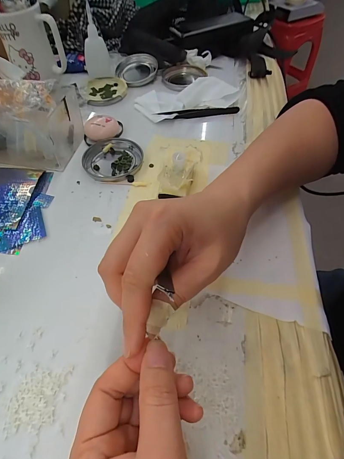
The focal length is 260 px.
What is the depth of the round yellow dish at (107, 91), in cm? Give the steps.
Edge pixels: (86, 91), (127, 91)
Physical size ≈ 7.1 cm
Size in pixels = 127 - 86 = 41 px
Distance from the camera = focal length × physical size / size in pixels = 260 × 7.1 / 41 = 45.0 cm
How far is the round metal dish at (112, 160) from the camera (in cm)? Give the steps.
Edge pixels: (81, 160), (143, 160)
Physical size ≈ 8.2 cm
Size in pixels = 143 - 81 = 62 px
Distance from the camera = focal length × physical size / size in pixels = 260 × 8.2 / 62 = 34.4 cm
